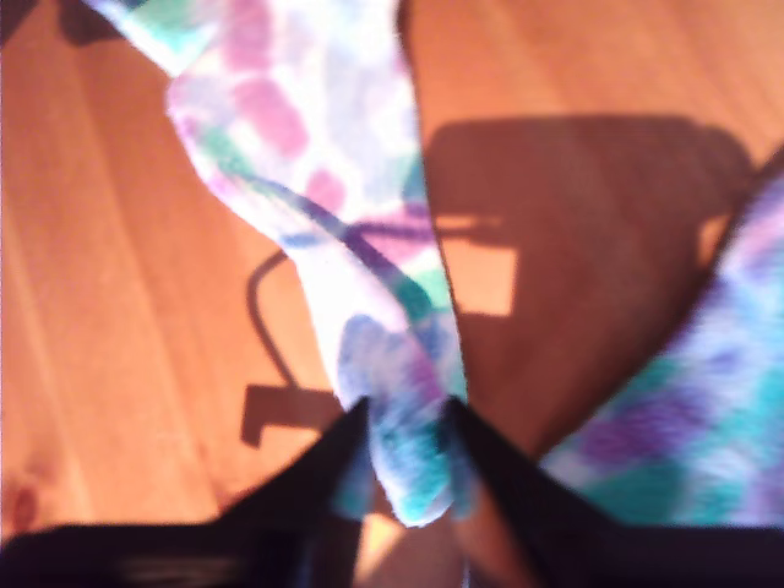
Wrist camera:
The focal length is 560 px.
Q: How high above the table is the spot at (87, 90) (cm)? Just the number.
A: 0.0
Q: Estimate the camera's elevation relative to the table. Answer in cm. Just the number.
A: 16.7
